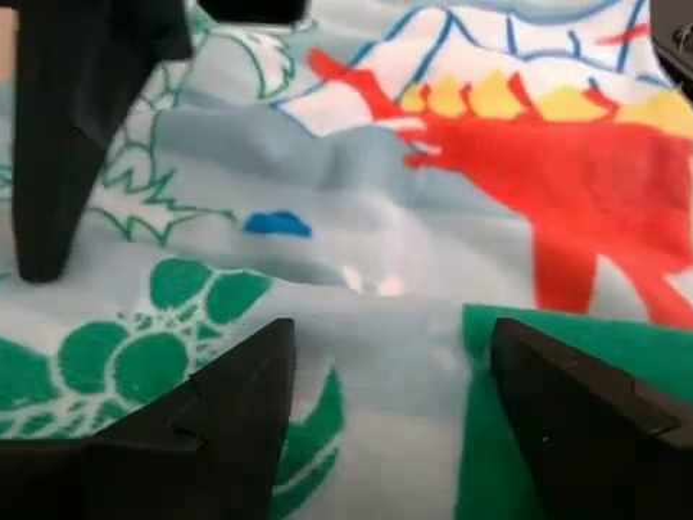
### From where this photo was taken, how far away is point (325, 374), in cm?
10.7

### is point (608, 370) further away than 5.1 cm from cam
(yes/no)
yes

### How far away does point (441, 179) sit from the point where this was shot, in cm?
17.4

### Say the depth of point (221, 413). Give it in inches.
2.5

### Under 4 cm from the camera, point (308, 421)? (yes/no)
no

